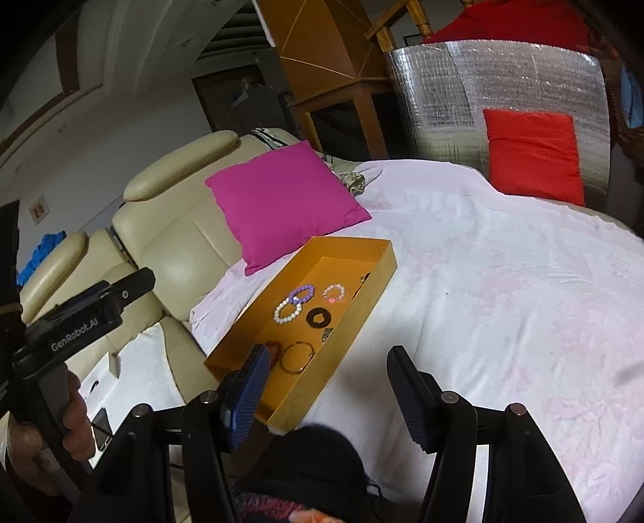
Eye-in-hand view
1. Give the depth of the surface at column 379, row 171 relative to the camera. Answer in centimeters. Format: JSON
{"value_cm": 77.7}
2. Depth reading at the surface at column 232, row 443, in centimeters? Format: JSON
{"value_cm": 6.8}
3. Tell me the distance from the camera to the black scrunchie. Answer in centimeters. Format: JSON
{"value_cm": 44.0}
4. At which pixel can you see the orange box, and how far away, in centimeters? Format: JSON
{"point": [364, 305], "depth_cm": 39.0}
